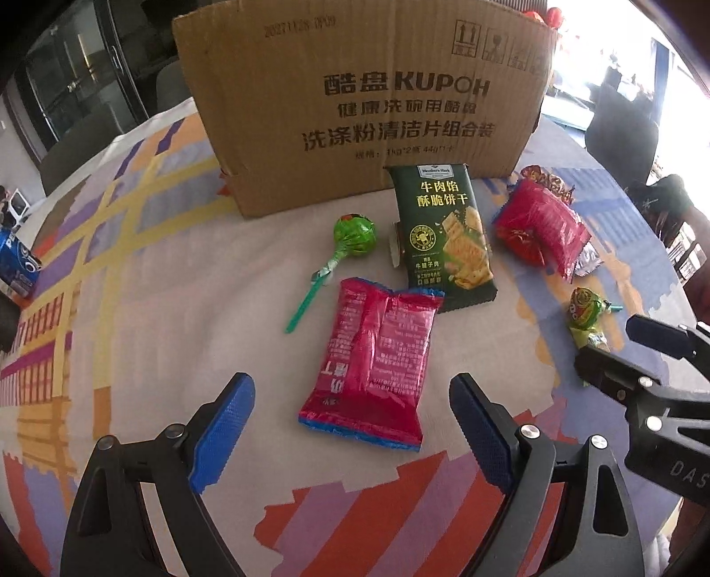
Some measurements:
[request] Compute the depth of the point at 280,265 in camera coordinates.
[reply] 16.0 centimetres.
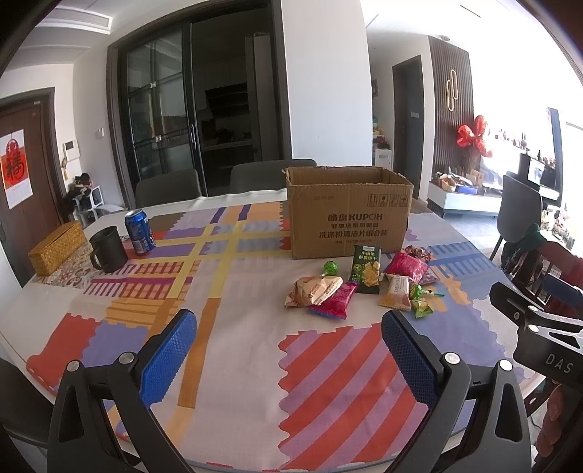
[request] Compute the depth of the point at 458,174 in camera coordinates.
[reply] 200.4 centimetres.
